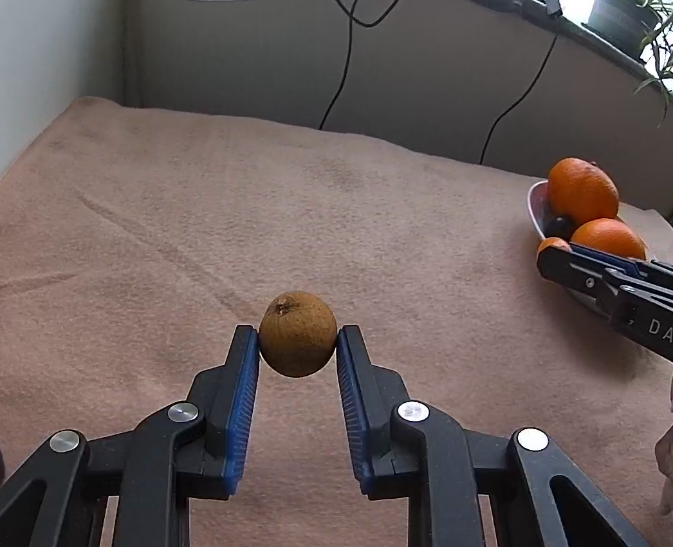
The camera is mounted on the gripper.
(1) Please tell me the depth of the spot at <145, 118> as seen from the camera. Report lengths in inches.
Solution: Around 12 inches.
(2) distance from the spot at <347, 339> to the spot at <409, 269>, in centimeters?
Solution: About 15 centimeters apart.
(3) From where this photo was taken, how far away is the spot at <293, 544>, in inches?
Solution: Maybe 5 inches.
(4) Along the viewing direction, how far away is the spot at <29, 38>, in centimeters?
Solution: The spot at <29, 38> sits about 18 centimeters away.
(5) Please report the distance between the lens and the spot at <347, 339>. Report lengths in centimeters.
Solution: Depth: 11 centimeters.
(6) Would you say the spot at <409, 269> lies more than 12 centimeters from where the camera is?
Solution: Yes
